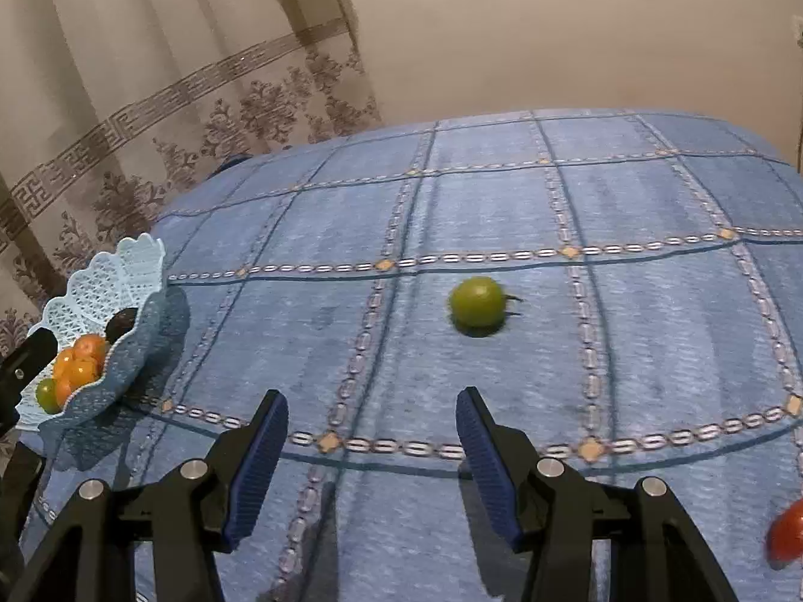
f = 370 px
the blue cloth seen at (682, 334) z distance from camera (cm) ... 14.6
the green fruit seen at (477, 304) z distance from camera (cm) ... 18.7
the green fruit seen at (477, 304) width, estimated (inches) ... 1.2
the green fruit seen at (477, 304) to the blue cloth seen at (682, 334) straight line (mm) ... 119
